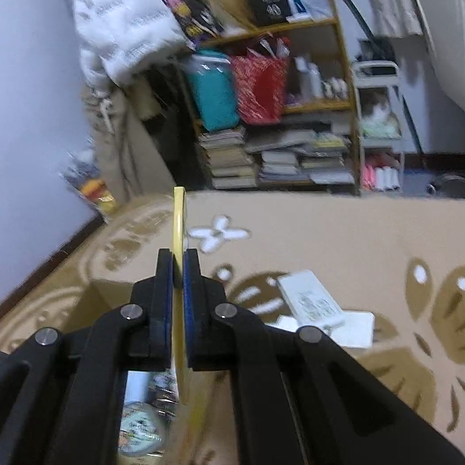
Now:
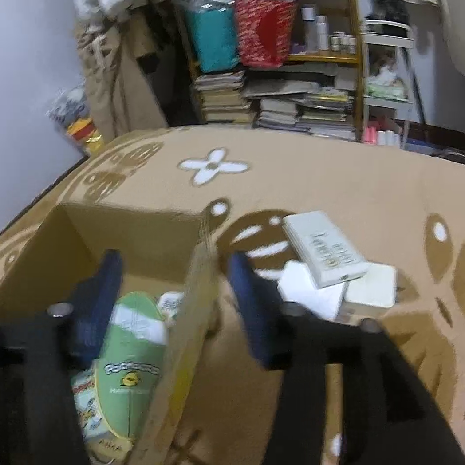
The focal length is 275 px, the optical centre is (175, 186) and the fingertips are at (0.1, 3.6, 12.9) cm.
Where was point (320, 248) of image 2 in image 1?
[306, 304]
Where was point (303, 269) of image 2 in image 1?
[292, 322]
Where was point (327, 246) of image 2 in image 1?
[312, 303]
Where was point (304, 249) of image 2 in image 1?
[294, 305]
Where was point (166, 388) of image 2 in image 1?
[184, 415]
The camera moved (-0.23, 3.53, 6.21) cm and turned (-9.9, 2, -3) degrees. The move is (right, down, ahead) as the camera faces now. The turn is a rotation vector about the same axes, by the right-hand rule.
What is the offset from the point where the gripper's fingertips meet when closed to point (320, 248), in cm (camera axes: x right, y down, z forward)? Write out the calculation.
In image 1: (306, 304)
Lens distortion: too large to triangulate
Depth by eye ≈ 22.1 cm
Right of the camera ≈ 13.2 cm
Down from the camera ≈ 5.6 cm
Offset = (right, down, depth) - fingertips = (13.2, 5.6, 22.1) - (0.1, 3.6, 12.9) = (13.1, 2.0, 9.2) cm
Between the fingers? no
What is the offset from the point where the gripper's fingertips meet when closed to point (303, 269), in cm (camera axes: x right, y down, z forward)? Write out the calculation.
In image 1: (292, 322)
Lens distortion: too large to triangulate
Depth by eye ≈ 22.1 cm
Right of the camera ≈ 11.6 cm
Down from the camera ≈ 7.5 cm
Offset = (right, down, depth) - fingertips = (11.6, 7.5, 22.1) - (0.1, 3.6, 12.9) = (11.5, 3.9, 9.2) cm
Between the fingers? no
